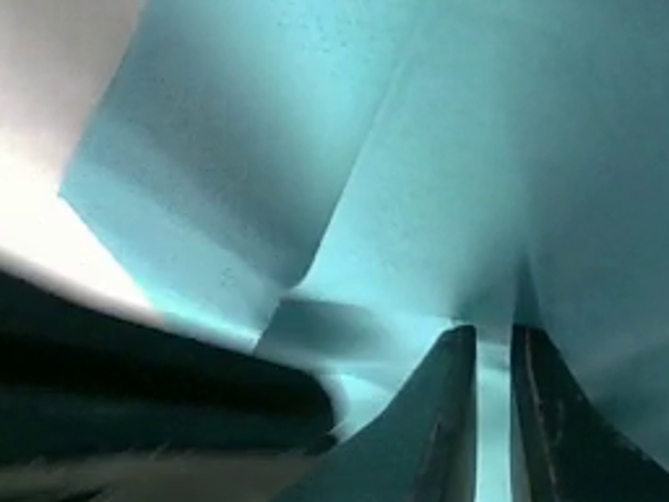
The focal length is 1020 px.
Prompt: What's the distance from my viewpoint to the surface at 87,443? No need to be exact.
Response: about 15 centimetres

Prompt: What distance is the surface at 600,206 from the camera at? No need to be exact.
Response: about 14 centimetres

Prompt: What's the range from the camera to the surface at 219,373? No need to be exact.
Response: about 16 centimetres

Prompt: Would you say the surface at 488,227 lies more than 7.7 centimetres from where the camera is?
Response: yes

